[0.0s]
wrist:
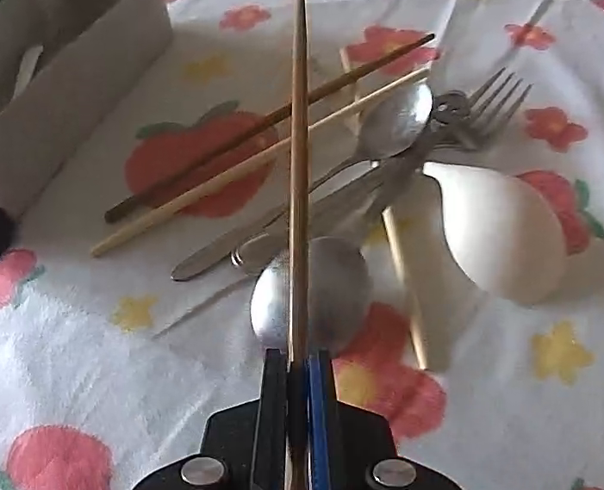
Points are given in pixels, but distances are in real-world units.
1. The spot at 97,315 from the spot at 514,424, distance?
170 millimetres
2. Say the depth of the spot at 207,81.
300 millimetres
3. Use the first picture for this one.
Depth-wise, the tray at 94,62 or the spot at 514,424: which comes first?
the spot at 514,424
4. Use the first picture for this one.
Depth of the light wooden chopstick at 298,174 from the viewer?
164 millimetres
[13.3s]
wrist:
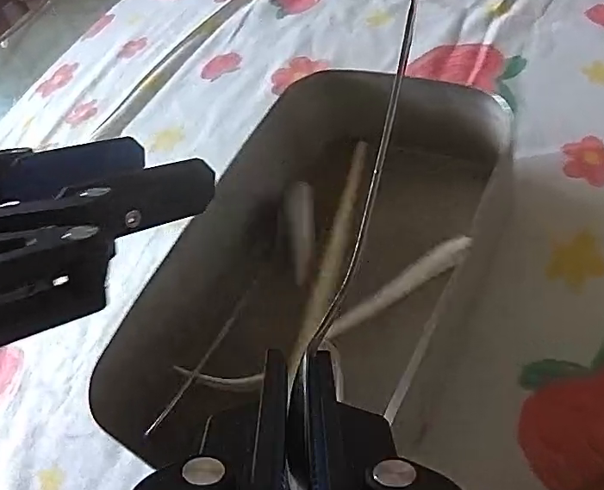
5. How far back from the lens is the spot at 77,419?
258 millimetres
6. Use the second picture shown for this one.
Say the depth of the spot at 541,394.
197 millimetres
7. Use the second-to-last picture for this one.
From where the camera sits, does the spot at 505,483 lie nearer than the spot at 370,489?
no
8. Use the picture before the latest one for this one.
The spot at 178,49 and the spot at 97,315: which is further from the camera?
the spot at 178,49
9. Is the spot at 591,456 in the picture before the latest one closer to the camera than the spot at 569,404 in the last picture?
yes
